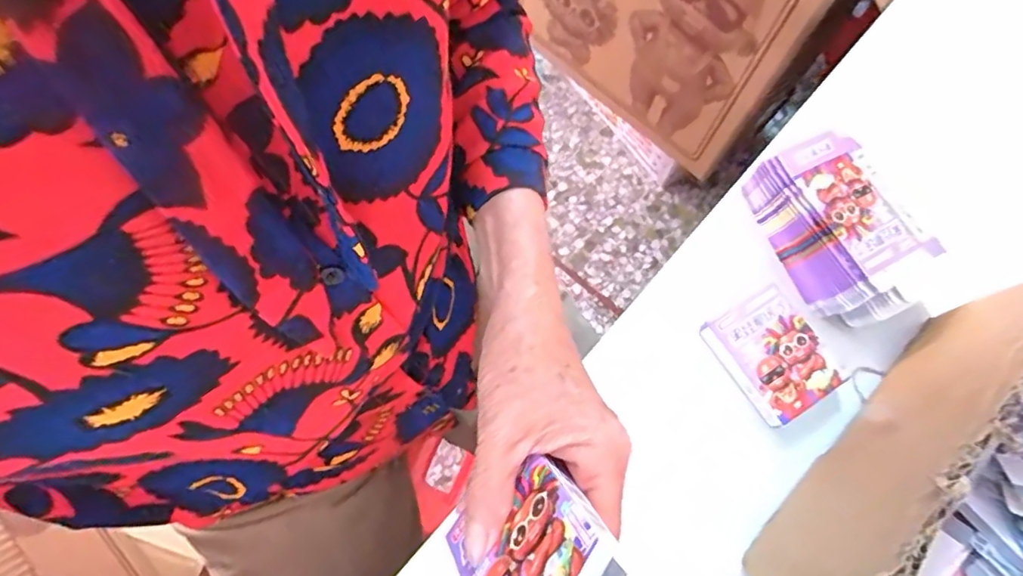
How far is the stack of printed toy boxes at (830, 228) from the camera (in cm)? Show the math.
Opposite edges: (775, 155), (902, 309)
Physical span ≈ 15.8 cm
Span in pixels = √((902 - 775)² + (309 - 155)²) = 200 px
Focal length ≈ 560 px
Depth = focal length × physical span / span in pixels = 560 × 15.8 / 200 = 44.2 cm
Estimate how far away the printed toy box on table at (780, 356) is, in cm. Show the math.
Opposite edges: (735, 306), (810, 407)
Physical span ≈ 9.5 cm
Span in pixels = √((810 - 735)² + (407 - 306)²) = 126 px
Depth = focal length × physical span / span in pixels = 560 × 9.5 / 126 = 42.2 cm
